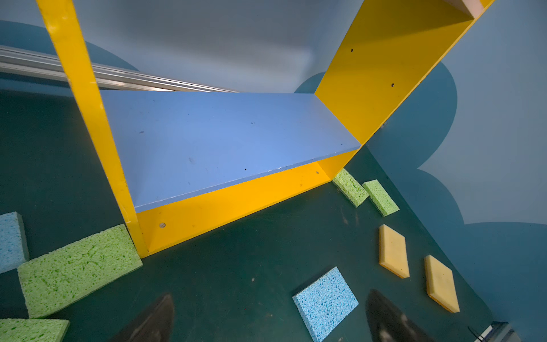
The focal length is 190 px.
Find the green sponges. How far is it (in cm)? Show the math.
Location: (80, 266)
Edges: (65, 246), (88, 294)
Apparent size = √((88 - 65)² + (294 - 246)²) = 53 px
Real size ≈ 7.3 cm
Depth = focal length · real size / apparent size = 190 · 7.3 / 53 = 26.2 cm
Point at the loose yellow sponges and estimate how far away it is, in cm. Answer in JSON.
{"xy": [393, 250], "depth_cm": 49.2}
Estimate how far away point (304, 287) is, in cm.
37.6
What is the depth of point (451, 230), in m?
0.60
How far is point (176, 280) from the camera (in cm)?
30.7
